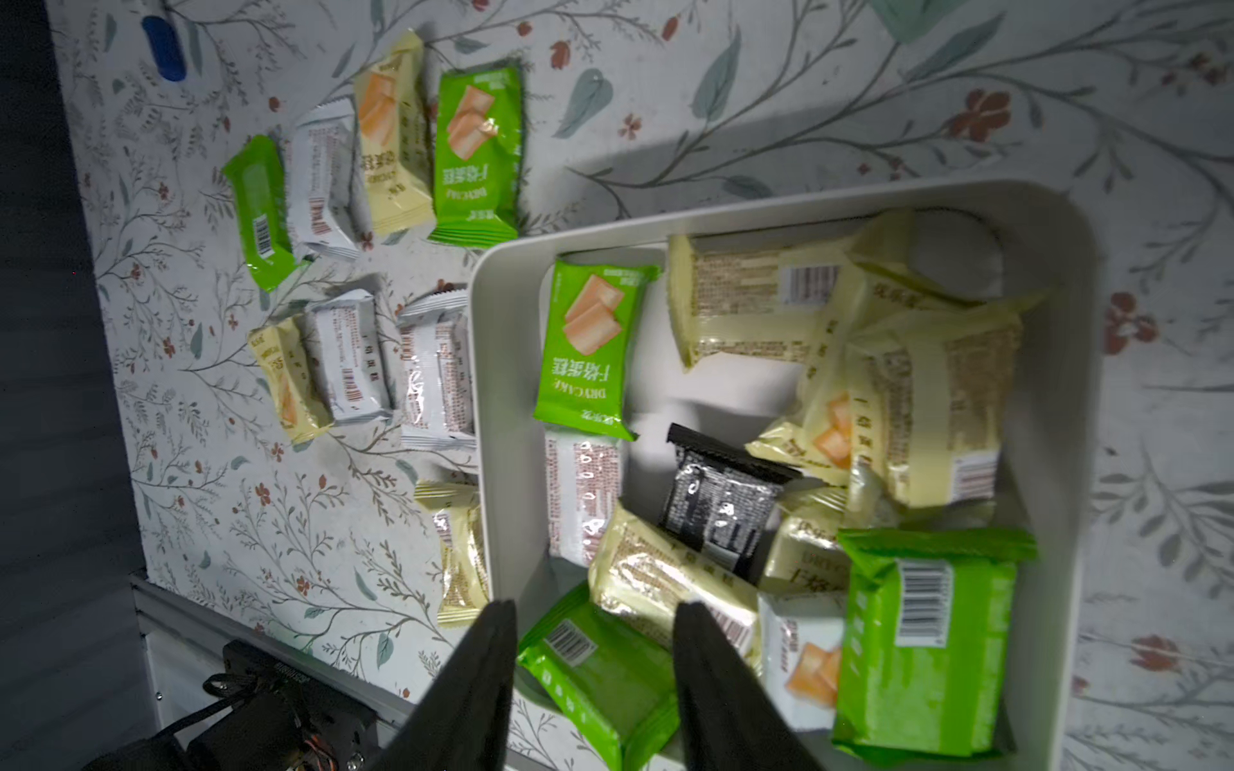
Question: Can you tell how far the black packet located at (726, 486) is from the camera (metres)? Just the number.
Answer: 0.173

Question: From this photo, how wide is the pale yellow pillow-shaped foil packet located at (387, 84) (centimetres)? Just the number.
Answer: 3.8

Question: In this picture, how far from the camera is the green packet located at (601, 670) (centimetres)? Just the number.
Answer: 17.5

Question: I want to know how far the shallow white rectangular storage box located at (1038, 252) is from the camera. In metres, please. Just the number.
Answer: 0.123

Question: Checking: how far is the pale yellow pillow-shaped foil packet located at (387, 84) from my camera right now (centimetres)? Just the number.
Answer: 22.7

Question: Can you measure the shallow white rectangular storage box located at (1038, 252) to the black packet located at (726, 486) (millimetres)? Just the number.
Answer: 116

